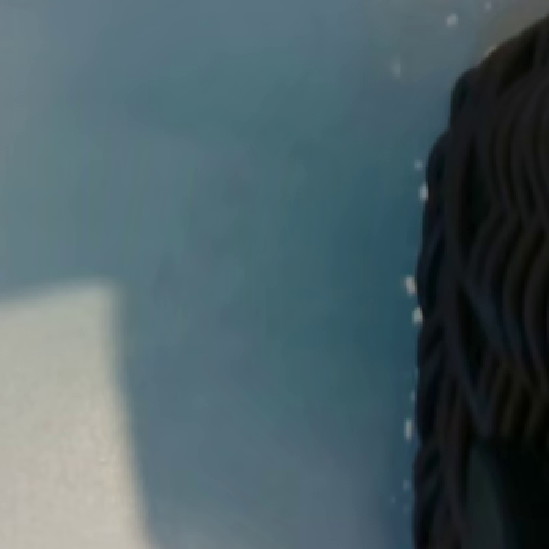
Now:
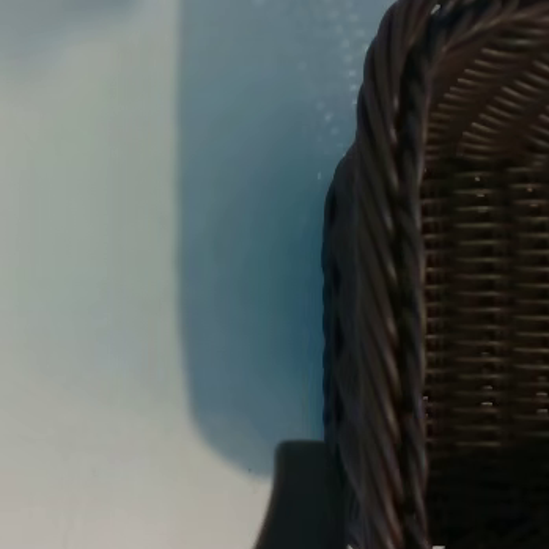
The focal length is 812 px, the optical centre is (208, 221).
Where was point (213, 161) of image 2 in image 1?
[262, 25]
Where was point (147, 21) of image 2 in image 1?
out of view
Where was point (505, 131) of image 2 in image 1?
out of view
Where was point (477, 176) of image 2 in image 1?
out of view
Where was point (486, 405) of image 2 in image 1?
out of view
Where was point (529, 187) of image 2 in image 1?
out of view
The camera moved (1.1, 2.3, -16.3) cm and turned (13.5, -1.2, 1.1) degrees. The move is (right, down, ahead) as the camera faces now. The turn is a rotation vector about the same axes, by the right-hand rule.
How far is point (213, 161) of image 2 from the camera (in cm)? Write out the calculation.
Same point in image 1: (262, 25)
Lens distortion: small
Corrected for the turn = (262, 25) rotated by (-13.5, 1.2, -1.1) degrees = (276, 219)
Shift in x = 276 − 213 = 63 px
Pixels from centre = 276 − 208 = 68 px
Depth = (focal length × move right − pixels from centre × move ahead) ÷ shift = (812 × 1.1 − 68 × (-16.3)) ÷ 63 = (893.2 − (-1108.4)) ÷ 63 = 2001.6 ÷ 63 = 31.8 cm
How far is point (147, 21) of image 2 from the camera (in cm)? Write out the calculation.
Same point in image 1: out of view, so can't triangulate
Depth ≈ 31.2 cm
